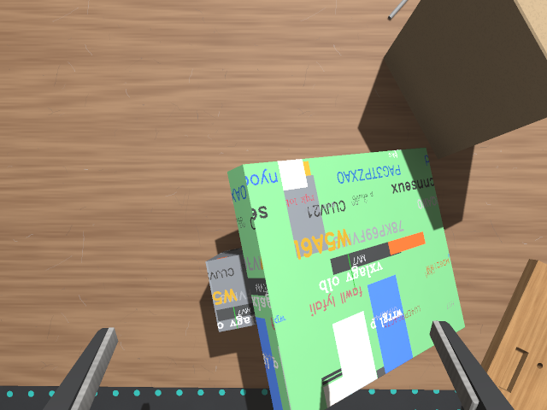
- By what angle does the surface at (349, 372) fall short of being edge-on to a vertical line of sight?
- approx. 55°
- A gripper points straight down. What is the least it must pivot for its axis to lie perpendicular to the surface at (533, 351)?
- approx. 0°
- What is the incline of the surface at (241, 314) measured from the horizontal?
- approx. 0°
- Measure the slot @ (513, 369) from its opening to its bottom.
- approx. 0.6 cm
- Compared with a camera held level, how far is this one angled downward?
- approx. 88°
